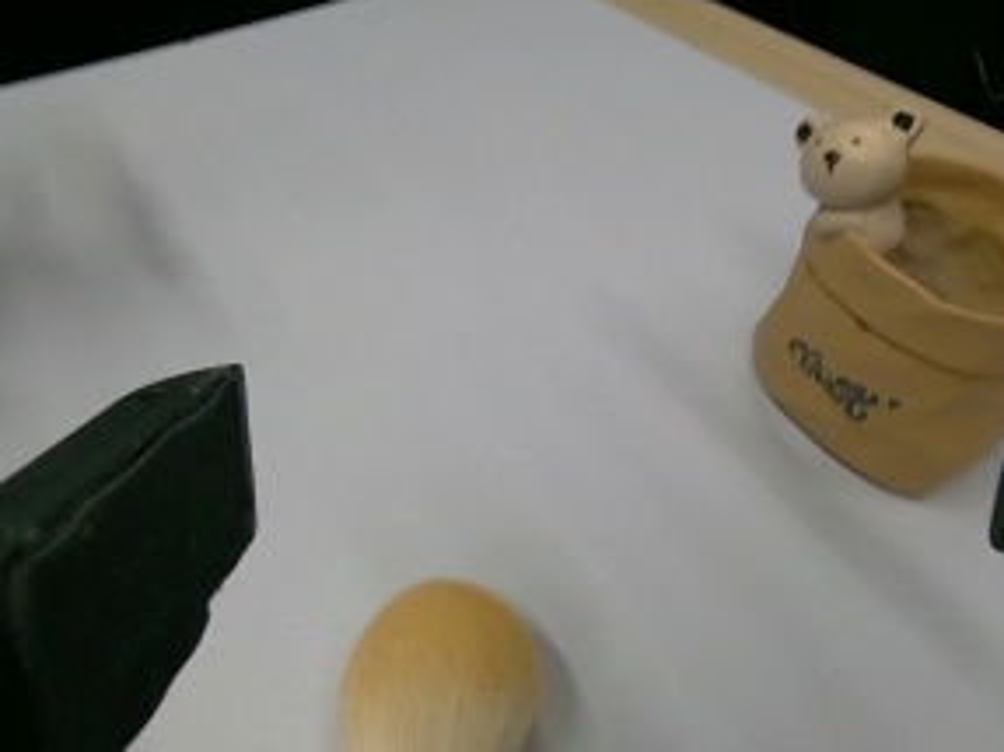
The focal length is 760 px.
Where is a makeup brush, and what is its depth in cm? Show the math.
Pixel: (439, 694)
Endpoints: (351, 664), (536, 664)
Apparent size = 536 - 351 = 185 px
Real size ≈ 4.3 cm
Distance from the camera = focal length * real size / apparent size = 760 * 4.3 / 185 = 17.7 cm
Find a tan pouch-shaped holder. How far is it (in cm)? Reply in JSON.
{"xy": [904, 337], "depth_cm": 19.7}
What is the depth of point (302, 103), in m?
0.425
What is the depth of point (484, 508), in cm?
23.6
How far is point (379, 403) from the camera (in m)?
0.267
